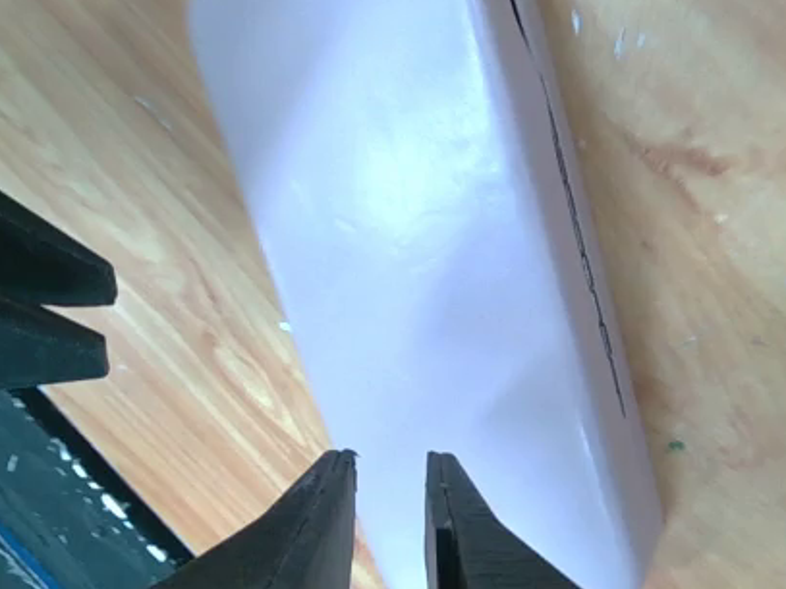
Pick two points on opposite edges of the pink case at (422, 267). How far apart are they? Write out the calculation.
True size ≈ 7.2 cm
Edges: (282, 305), (590, 223)
Size in pixels = √((590 - 282)² + (305 - 223)²) = 319 px
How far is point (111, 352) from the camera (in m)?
0.272
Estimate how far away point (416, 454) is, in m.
0.192
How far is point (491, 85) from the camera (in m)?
0.157
